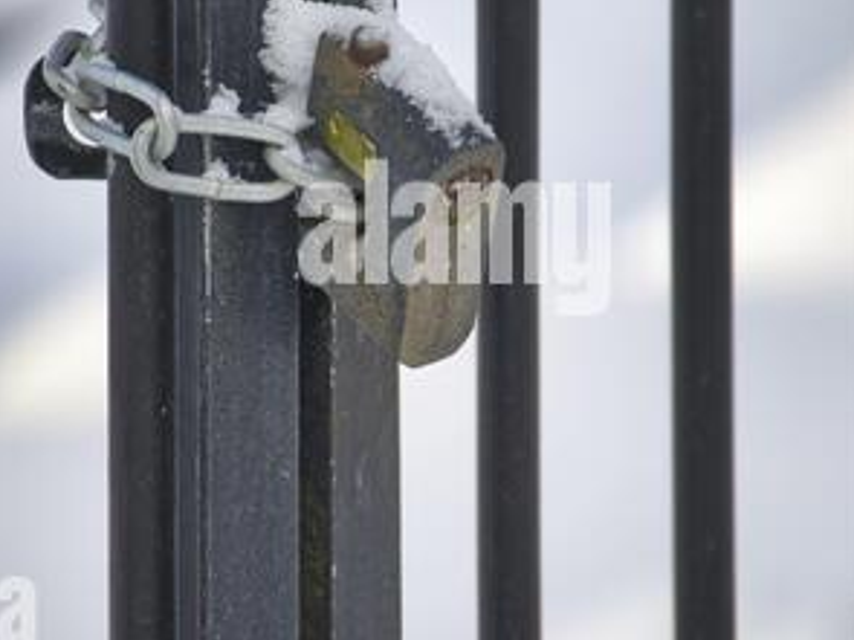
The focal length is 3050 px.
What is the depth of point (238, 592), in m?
0.819
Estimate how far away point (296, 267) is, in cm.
81.8
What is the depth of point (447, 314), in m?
0.799
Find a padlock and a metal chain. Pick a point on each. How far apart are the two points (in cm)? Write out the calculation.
Padlock: pixel (406, 160), depth ~ 78.7 cm
Metal chain: pixel (169, 125), depth ~ 76.7 cm
Gap in the image plane ~ 6.0 cm
Depth gap = 78.7 - 76.7 = 2.0 cm
Total distance = sqrt(gap in the image plane**2 + depth gap**2) = sqrt(6.0**2 + 2.0**2) = 6.3 cm
